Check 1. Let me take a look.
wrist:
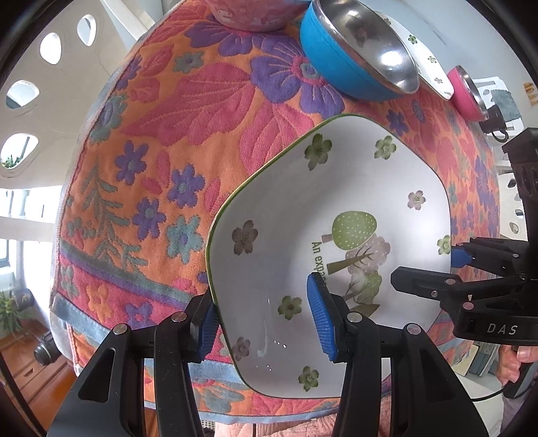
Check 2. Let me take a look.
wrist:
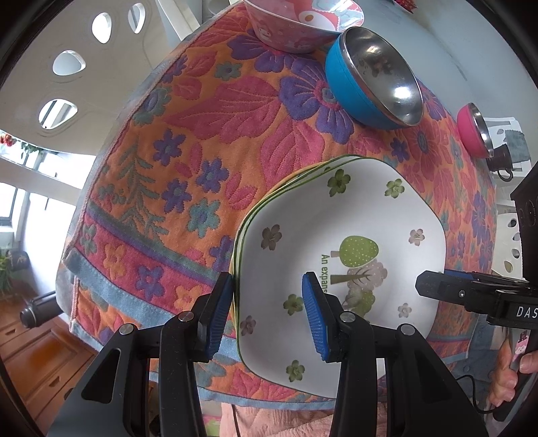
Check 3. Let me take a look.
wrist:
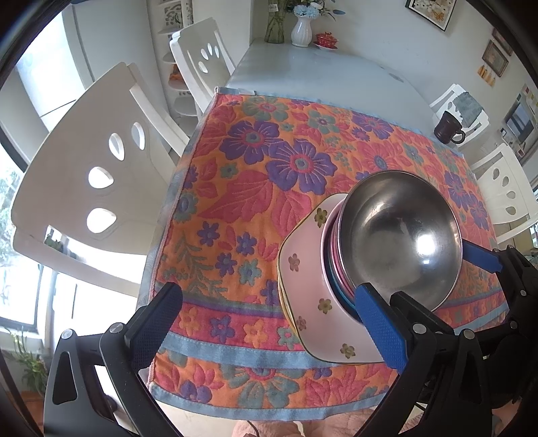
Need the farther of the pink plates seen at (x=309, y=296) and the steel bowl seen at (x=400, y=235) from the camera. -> The pink plates
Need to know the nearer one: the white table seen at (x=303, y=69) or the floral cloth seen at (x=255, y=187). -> The floral cloth
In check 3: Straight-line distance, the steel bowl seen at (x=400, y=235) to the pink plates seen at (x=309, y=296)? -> 4 in
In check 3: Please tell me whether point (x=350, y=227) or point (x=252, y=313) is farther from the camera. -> Point (x=252, y=313)
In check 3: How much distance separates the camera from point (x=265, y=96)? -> 16 in
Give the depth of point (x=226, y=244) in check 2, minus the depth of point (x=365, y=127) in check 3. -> -9 in
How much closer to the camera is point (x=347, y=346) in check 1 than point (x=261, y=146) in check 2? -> 4 in
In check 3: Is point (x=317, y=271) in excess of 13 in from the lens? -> No
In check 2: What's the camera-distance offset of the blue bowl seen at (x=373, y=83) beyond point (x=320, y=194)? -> 1 in
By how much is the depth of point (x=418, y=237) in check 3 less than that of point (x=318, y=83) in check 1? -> 1 in
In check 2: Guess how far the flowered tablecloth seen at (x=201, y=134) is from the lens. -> 6 in
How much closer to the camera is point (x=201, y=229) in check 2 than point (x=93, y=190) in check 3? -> 2 in
